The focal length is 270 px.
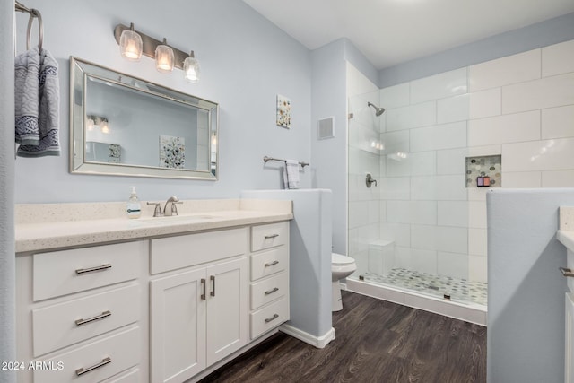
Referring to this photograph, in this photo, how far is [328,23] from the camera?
2.60 m

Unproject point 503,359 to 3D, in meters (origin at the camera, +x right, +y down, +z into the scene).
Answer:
(0.94, 0.72, 1.15)

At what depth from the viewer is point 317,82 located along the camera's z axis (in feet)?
9.89

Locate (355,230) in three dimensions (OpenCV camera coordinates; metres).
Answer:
(0.74, 0.42, 2.87)

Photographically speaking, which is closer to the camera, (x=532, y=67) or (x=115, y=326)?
(x=115, y=326)

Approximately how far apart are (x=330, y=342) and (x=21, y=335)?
1561mm

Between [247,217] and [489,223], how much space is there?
1189mm

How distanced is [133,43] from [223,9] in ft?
3.08

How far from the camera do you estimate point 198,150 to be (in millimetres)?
1955

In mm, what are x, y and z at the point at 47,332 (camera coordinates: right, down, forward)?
(-773, 455, 861)

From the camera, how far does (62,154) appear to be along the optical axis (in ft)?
4.42

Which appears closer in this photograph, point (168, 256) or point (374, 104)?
point (168, 256)

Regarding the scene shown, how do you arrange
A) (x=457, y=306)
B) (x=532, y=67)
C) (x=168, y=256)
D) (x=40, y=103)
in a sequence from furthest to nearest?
(x=532, y=67), (x=457, y=306), (x=168, y=256), (x=40, y=103)

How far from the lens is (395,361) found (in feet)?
5.12

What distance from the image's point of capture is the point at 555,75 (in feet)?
8.16

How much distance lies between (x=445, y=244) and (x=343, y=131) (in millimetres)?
1567

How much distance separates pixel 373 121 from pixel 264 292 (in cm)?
233

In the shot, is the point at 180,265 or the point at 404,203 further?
the point at 404,203

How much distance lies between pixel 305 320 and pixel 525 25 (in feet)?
11.3

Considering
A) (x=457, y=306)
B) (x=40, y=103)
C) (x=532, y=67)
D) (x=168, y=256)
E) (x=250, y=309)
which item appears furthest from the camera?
(x=532, y=67)

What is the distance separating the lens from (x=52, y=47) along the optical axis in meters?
1.33

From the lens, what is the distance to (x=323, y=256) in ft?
5.72

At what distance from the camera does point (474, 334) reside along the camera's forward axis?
185 cm
